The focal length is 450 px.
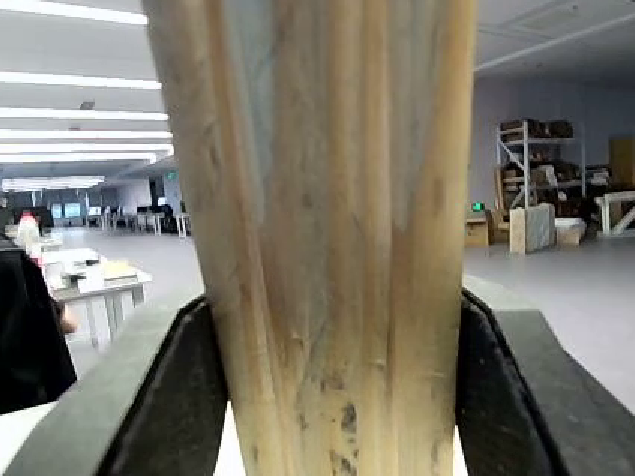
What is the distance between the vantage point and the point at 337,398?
0.262 feet

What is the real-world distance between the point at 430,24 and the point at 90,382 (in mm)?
69

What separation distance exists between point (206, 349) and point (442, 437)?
1.82 inches

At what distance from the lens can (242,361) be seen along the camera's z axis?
3.19 inches

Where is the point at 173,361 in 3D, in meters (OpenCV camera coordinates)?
(-0.021, 0.018, 0.068)

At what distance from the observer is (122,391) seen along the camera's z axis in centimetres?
6.1

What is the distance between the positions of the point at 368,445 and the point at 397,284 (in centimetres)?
3.2

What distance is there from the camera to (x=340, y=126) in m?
0.07

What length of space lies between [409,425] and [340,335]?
2.2 centimetres

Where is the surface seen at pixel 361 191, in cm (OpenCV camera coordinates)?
(0.7, -0.7, 6.9)

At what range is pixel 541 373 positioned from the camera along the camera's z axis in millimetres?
60

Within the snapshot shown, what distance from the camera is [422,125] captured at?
6.8 centimetres

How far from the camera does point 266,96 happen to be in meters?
0.07

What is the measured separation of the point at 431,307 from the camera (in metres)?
0.07

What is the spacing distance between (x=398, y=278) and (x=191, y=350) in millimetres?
36

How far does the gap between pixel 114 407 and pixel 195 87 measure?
0.05 metres

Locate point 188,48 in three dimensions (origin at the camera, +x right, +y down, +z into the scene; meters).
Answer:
(-0.019, -0.027, 0.067)

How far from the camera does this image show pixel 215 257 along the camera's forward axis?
76 millimetres
